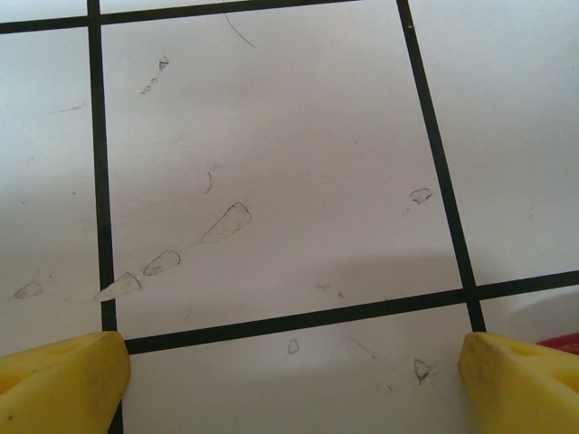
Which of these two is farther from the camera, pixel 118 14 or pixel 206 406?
pixel 118 14

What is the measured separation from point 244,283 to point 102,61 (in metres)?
0.081

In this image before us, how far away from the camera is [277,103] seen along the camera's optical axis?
10.9cm

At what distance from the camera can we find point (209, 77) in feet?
0.361

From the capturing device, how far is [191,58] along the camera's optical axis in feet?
0.364

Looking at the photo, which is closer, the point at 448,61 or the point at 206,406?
the point at 206,406

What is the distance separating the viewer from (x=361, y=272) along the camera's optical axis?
0.100m

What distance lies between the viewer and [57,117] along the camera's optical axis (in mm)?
106

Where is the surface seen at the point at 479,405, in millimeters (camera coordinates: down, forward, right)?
(45, 85, 46)

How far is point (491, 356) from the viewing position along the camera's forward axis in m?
0.080

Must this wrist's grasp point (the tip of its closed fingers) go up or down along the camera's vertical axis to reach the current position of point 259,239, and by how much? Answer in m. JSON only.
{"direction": "up", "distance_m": 0.029}

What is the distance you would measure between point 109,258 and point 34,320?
25 millimetres

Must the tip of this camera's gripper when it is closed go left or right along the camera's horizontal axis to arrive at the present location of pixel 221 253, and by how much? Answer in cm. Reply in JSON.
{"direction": "left", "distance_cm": 2.0}

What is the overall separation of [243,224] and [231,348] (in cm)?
3.4

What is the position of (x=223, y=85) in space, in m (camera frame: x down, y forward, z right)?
(-0.041, 0.110, -0.020)

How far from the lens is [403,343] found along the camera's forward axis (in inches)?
3.83

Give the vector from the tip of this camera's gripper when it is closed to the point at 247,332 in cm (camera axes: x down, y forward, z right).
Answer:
(-0.4, 0.2, -1.2)

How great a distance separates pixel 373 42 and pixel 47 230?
0.113 metres

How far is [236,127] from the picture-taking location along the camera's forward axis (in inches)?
4.22

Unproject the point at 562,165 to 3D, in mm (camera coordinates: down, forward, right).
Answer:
(-16, 109, 84)

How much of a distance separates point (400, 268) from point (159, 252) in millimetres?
68

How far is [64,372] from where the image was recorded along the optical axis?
0.070 metres

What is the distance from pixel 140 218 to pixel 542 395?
3.96 inches

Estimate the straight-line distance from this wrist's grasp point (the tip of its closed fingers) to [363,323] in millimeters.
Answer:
20
